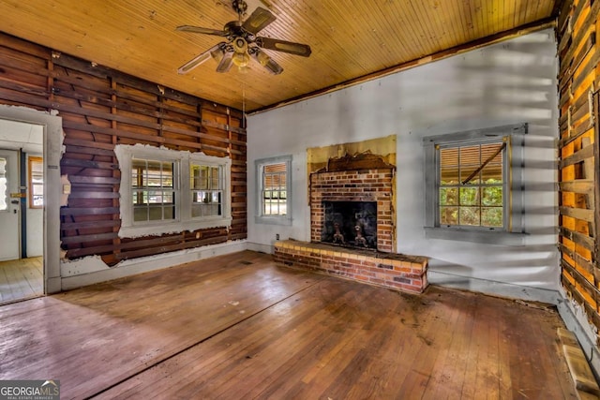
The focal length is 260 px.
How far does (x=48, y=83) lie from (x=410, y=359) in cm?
539

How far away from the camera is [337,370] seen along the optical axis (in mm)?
1931

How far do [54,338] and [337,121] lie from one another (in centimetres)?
468

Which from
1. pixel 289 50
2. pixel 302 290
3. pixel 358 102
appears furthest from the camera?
pixel 358 102

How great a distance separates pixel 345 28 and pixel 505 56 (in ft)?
6.67

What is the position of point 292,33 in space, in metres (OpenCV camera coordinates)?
(-0.09, -2.08, 3.20)

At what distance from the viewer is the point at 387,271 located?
12.0 ft

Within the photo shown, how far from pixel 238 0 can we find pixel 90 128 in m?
2.98

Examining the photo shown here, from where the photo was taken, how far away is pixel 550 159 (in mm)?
2947

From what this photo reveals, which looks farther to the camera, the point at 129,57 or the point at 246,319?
the point at 129,57

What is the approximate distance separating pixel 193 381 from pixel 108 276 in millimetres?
3172

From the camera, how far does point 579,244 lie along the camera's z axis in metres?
2.10

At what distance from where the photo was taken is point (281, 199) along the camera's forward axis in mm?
5711

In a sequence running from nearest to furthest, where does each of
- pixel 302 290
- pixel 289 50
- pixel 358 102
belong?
pixel 289 50
pixel 302 290
pixel 358 102

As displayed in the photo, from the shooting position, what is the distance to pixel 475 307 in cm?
298

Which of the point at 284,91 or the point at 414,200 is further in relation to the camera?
the point at 284,91

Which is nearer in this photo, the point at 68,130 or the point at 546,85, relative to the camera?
the point at 546,85

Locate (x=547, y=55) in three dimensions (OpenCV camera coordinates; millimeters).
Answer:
(2860, -1672, 2979)

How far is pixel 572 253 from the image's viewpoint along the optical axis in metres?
2.32

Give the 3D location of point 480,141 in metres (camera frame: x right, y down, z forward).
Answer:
(2.38, -0.77, 3.39)

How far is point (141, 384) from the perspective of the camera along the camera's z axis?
1796 millimetres

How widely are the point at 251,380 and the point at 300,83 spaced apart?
14.6 ft

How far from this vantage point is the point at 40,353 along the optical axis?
2145 mm
